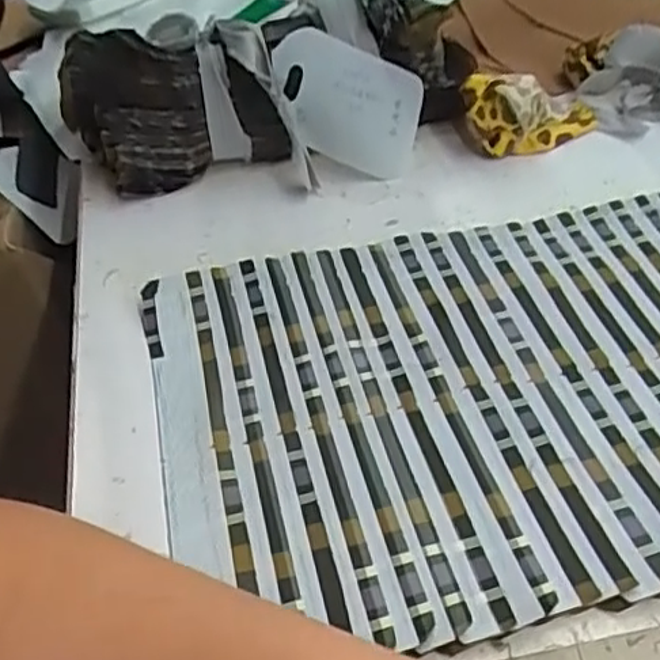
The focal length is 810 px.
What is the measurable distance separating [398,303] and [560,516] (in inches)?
6.21

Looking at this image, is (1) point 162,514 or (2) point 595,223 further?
(2) point 595,223

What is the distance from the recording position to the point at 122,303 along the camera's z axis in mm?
492

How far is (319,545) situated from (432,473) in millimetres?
65

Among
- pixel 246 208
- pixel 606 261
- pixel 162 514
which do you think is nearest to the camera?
pixel 162 514

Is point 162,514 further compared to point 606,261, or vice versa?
point 606,261

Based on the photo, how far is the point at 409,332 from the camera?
0.448 metres

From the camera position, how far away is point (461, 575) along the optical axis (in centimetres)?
33.9

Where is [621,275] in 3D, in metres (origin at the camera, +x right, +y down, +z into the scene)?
(0.168, -0.032, 0.466)

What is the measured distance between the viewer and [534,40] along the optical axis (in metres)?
0.660

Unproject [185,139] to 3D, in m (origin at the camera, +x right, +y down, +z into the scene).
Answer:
(-0.096, -0.126, 0.552)

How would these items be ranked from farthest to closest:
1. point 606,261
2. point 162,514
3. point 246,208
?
point 246,208, point 606,261, point 162,514

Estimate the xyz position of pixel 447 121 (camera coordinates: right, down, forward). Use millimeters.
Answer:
(84, -148, 585)

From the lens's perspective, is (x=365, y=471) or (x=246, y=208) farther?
(x=246, y=208)

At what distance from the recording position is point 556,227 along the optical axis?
49.7cm

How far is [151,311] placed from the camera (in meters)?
0.471

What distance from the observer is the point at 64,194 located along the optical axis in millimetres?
640

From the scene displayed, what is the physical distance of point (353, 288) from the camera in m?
0.472

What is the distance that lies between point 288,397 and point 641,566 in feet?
0.609

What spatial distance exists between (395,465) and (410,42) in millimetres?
284

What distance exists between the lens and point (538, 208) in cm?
54.1

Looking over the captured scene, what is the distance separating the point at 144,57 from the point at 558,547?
39.7 cm

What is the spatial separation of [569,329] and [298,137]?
0.216 metres
